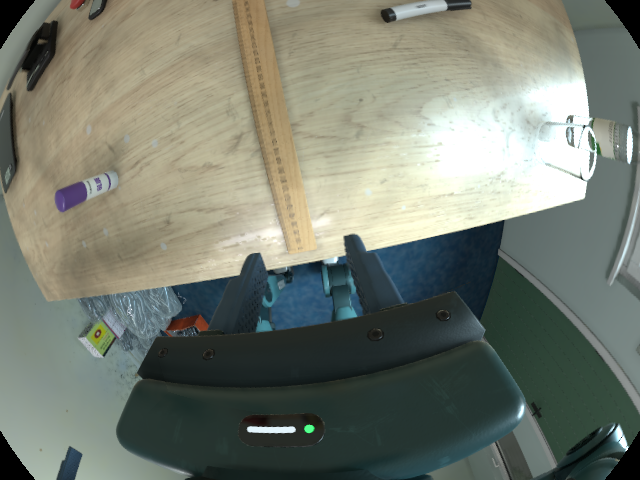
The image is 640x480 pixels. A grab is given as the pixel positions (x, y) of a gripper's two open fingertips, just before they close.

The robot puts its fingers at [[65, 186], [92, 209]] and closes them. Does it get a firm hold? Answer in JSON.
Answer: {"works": true}

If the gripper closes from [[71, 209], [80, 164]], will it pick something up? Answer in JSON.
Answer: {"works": true}

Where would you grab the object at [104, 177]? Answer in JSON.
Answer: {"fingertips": [[74, 173], [83, 212]]}

